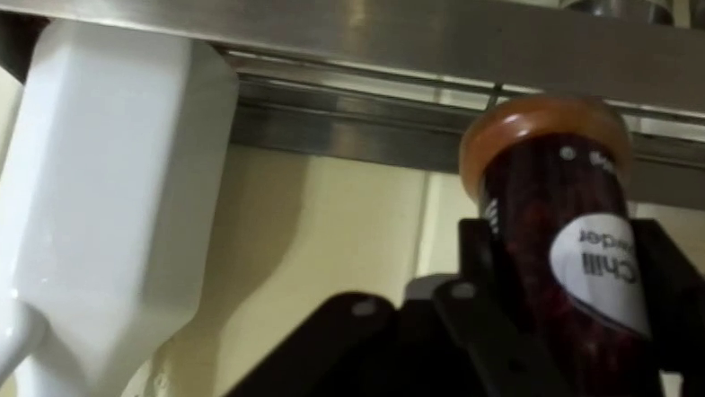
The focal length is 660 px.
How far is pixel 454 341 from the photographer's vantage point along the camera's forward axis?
4.17 inches

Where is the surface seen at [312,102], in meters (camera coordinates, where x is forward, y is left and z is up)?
(0.250, 0.015, 0.036)

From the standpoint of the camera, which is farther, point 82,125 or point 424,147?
point 424,147

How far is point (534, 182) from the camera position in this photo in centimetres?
14.7

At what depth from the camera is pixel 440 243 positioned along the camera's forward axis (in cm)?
24.3

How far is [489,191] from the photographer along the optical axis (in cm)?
16.0

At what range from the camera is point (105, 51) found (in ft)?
0.653

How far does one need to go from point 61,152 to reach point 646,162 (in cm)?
20.2

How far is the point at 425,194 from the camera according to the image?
0.248 meters

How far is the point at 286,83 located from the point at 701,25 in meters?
0.146

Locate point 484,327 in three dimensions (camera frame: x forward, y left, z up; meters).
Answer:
(0.107, -0.022, -0.021)

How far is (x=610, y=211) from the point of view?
14.1 centimetres

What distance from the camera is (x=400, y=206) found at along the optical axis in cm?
24.6

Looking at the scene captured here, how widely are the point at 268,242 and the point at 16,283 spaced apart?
8.2 centimetres

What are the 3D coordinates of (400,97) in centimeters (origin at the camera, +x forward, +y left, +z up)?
(23.8, -1.8, 3.7)

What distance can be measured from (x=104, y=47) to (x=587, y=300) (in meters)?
0.152

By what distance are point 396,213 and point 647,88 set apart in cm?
10.5

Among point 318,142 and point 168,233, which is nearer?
point 168,233

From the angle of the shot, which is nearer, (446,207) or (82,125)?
(82,125)

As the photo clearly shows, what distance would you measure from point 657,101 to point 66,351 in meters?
0.172

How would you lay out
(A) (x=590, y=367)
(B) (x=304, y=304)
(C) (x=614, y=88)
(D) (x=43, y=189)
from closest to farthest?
1. (A) (x=590, y=367)
2. (C) (x=614, y=88)
3. (D) (x=43, y=189)
4. (B) (x=304, y=304)

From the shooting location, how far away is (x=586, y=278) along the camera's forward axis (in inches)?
5.13

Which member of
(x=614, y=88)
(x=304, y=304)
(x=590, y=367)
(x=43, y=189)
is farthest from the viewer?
(x=304, y=304)
